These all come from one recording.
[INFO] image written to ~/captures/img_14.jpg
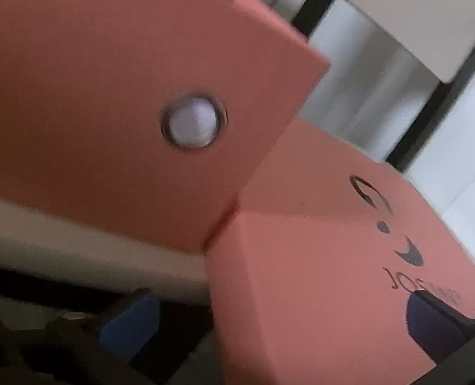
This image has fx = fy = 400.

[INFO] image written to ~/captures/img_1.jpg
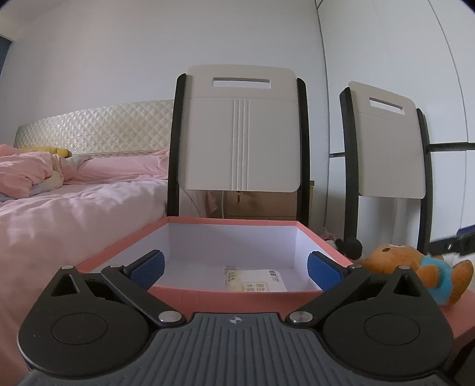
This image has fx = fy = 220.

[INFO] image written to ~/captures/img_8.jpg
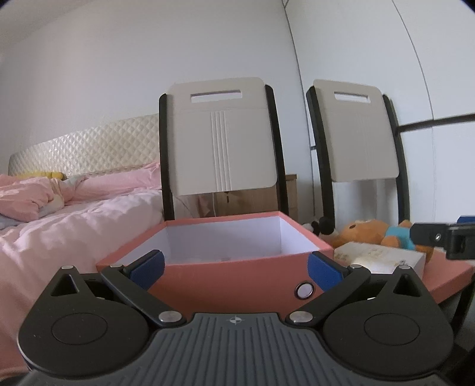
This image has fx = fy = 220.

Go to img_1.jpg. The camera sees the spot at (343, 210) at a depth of 119.7cm.
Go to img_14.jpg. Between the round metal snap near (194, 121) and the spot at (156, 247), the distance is 6.8cm.
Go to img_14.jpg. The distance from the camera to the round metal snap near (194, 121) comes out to 14.7cm.
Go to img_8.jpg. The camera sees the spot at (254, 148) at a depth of 59.4cm.
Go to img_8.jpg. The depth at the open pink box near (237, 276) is 23.8cm.
